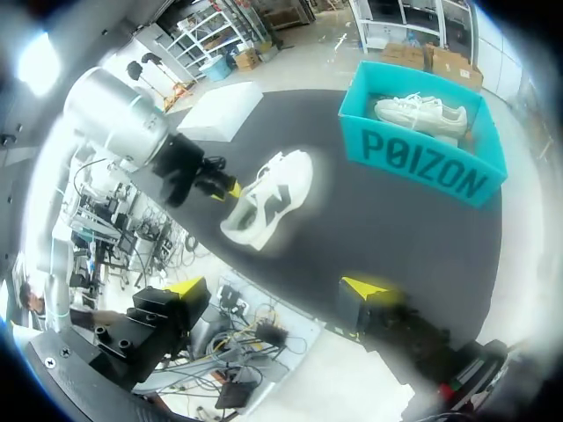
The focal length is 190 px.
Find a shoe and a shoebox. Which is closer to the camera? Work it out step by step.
Shoe: at (267, 198), depth: about 42.0 cm
Shoebox: at (423, 168), depth: about 30.2 cm
Depths: 30.2 < 42.0
Answer: shoebox
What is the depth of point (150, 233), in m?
1.884
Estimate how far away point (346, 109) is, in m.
0.344
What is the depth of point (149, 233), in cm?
188.8
